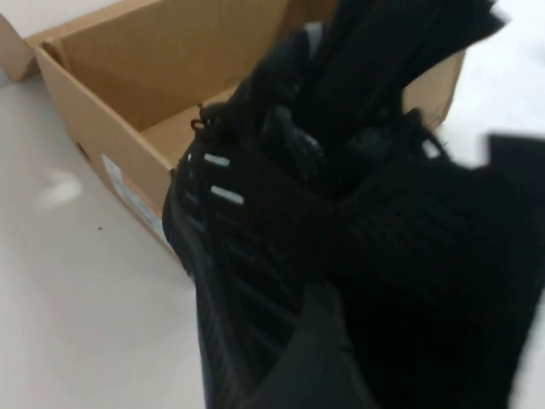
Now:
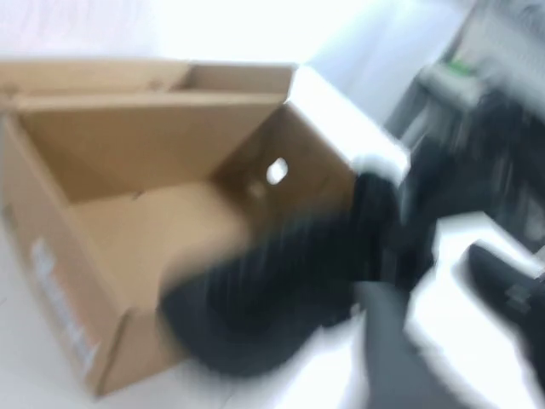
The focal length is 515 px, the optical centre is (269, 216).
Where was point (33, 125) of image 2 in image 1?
[66, 58]
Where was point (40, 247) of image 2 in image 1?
[107, 162]
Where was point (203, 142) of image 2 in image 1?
[239, 29]
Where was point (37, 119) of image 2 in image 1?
[64, 48]
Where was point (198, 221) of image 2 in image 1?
hidden
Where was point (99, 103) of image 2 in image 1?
[116, 15]
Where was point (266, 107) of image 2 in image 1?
out of view
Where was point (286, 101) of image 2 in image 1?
out of view
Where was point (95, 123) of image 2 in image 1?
[121, 37]
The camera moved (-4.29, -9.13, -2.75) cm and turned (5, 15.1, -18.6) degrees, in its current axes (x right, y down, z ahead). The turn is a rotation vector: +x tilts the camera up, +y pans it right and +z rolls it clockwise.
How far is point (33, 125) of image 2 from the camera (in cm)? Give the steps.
Match in image 1: (66, 58)
Lens distortion: small
Without the rotation = (66, 58) rotated by (-5, -15.1, 18.6) degrees = (-36, 2)
Shift in y = 2 − 125 = -123 px
Pixels from centre = 2 − 216 = -214 px
Depth = (focal length × move down − pixels from centre × move ahead) / shift = (515 × (-9.13) − (-214) × (-2.75)) / (-123) = (-4701.95 − 588.5) / (-123) = -5290.45 / (-123) = 43.0 cm
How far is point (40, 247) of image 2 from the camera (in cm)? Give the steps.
Match in image 1: (107, 162)
Lens distortion: small
Without the rotation = (107, 162) rotated by (-5, -15.1, 18.6) degrees = (-32, 125)
Shift in y = 125 − 247 = -122 px
Pixels from centre = 125 − 216 = -91 px
Depth = (focal length × move down − pixels from centre × move ahead) / shift = (515 × (-9.13) − (-91) × (-2.75)) / (-122) = (-4701.95 − 250.25) / (-122) = -4952.2 / (-122) = 40.6 cm
